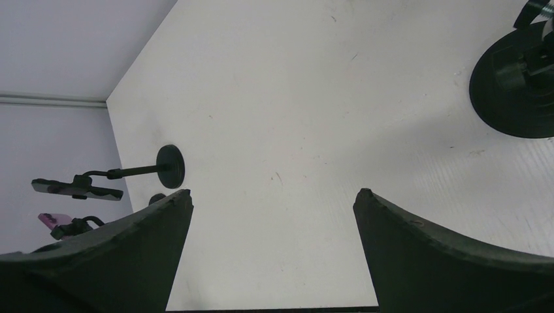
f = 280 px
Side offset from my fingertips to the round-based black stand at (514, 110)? 23.7cm to the right, approximately.
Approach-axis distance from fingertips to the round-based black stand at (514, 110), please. 13.3cm more.
